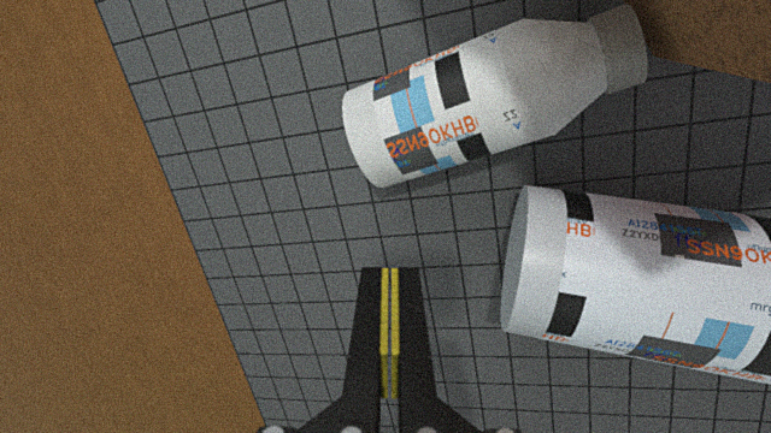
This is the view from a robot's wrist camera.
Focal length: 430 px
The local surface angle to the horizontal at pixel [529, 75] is 13 degrees.
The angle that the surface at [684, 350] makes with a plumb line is 72 degrees.
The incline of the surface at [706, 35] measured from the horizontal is 90 degrees.
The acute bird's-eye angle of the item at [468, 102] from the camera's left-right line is 22 degrees.
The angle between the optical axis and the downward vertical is 28 degrees.
